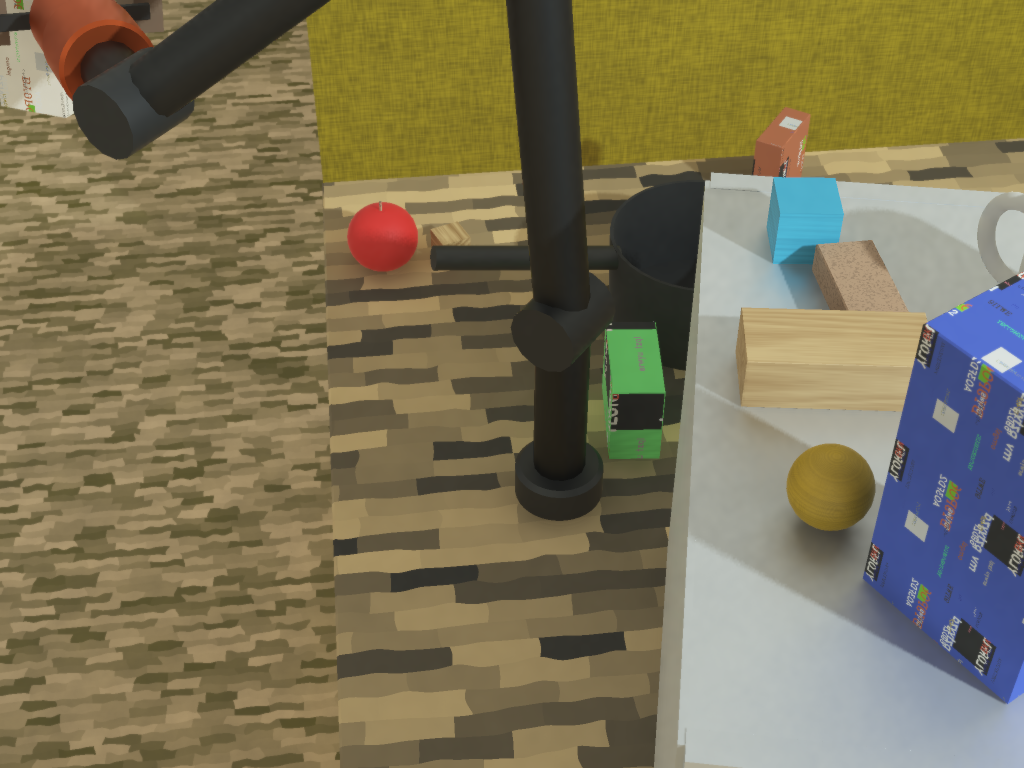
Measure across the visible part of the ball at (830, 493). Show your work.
Real size ≈ 4.2 cm
Endpoints: (830, 443), (830, 530)
Size in the image = 530 - 443 = 87 px
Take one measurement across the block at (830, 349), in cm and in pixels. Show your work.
Real size ≈ 5.5 cm
Endpoints: (829, 408), (832, 310)
Size in the image = √((832 - 829)² + (408 - 310)²) = 98 px
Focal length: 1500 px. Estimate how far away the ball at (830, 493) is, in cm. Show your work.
Depth = focal length × real size / size in the image = 1500 × 4.2 / 87 = 72.4 cm
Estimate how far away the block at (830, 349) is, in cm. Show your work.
Depth = focal length × real size / size in the image = 1500 × 5.5 / 98 = 84.2 cm
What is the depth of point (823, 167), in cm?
161.1
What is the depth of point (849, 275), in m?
0.865
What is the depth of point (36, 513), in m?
2.073
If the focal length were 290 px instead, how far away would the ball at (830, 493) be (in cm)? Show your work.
Depth = focal length × real size / size in the image = 290 × 4.2 / 87 = 14.0 cm
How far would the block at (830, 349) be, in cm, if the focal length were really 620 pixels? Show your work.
Depth = focal length × real size / size in the image = 620 × 5.5 / 98 = 34.8 cm
